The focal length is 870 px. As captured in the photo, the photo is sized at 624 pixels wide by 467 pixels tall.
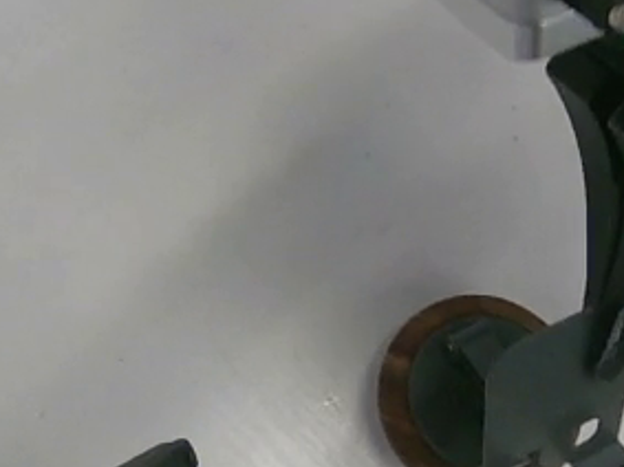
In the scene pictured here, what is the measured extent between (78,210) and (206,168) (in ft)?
0.190

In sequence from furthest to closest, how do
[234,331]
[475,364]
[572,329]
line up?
1. [234,331]
2. [475,364]
3. [572,329]

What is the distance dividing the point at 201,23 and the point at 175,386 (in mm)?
171

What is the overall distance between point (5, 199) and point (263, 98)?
12.1 centimetres

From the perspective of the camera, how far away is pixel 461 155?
1.420ft

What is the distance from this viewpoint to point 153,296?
1.290ft

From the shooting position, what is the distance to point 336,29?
0.444 m

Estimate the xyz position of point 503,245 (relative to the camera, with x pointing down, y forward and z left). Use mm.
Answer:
(6, 422, -94)

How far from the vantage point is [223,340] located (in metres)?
0.391

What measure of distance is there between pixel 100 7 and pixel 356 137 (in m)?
0.127

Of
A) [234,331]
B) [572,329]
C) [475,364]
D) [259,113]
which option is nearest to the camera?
[572,329]

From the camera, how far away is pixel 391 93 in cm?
43.7

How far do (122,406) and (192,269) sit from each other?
0.067 metres

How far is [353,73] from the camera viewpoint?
1.437ft

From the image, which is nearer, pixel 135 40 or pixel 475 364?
pixel 475 364

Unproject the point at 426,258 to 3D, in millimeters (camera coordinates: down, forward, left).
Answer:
(12, 414, -55)

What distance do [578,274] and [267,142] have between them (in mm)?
164

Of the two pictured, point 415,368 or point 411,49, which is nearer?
point 415,368

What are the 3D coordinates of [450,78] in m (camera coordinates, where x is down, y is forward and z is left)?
(-0.077, 0.444, -0.070)

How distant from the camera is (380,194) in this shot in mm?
421

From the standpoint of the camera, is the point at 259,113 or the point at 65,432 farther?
the point at 259,113

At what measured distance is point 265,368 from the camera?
1.277 feet

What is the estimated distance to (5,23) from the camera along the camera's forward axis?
0.422m
